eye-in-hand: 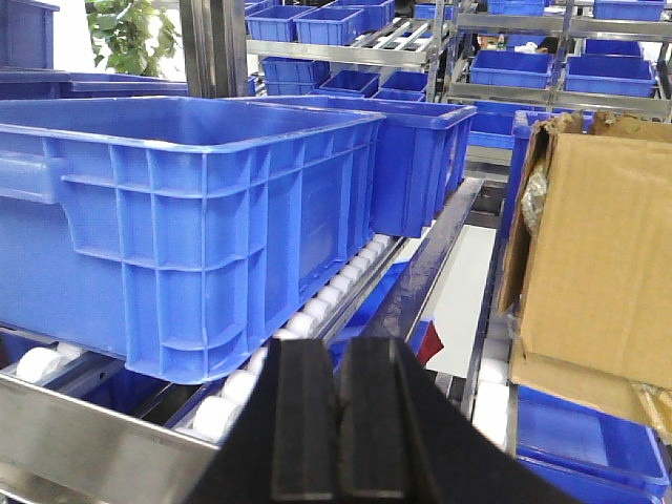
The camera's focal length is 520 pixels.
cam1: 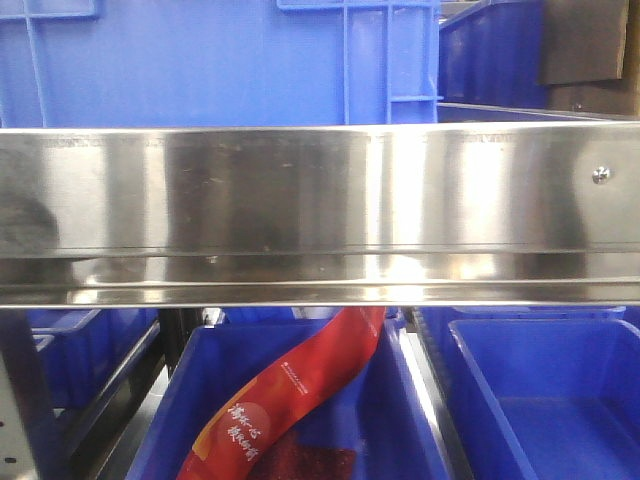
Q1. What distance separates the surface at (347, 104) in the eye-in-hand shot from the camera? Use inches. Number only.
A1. 42.0

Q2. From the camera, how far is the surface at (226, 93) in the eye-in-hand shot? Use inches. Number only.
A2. 40.8

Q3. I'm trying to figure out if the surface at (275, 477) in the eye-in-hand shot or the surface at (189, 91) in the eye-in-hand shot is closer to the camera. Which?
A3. surface at (275, 477) in the eye-in-hand shot

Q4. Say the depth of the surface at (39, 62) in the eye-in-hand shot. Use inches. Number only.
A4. 49.7

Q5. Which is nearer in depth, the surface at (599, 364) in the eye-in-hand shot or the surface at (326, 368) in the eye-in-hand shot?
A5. surface at (326, 368) in the eye-in-hand shot

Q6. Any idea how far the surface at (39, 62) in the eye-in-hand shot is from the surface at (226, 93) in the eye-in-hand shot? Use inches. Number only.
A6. 21.9

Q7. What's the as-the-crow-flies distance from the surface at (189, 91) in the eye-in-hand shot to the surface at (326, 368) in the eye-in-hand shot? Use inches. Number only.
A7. 41.0

